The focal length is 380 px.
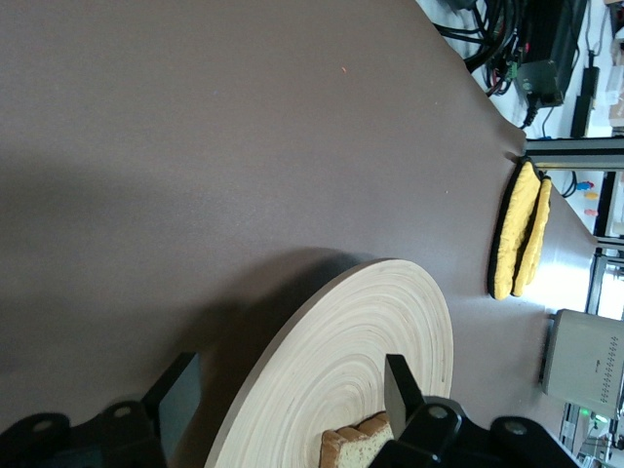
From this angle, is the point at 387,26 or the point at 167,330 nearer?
the point at 167,330

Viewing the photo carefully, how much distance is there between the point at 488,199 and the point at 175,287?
19.29 inches

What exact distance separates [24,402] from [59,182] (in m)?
0.097

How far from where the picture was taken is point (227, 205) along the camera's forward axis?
0.744 feet

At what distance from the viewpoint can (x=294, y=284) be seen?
280 millimetres

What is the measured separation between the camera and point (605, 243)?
4.980ft

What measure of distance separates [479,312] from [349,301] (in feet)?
1.300

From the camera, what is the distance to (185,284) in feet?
0.700

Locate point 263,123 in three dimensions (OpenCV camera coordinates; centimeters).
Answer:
(-3.3, -7.3, 23.9)

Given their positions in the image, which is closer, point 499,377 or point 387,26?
point 387,26

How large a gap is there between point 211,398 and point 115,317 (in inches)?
3.39

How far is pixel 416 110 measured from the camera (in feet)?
1.223

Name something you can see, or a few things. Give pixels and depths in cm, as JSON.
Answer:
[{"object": "plate", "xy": [361, 332], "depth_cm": 31.2}]

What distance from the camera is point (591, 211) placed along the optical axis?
4.418 ft

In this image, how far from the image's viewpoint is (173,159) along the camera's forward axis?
0.199 meters

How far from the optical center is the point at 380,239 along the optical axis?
1.169 ft

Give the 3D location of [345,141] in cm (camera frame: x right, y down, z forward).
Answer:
(2.4, -7.6, 29.9)
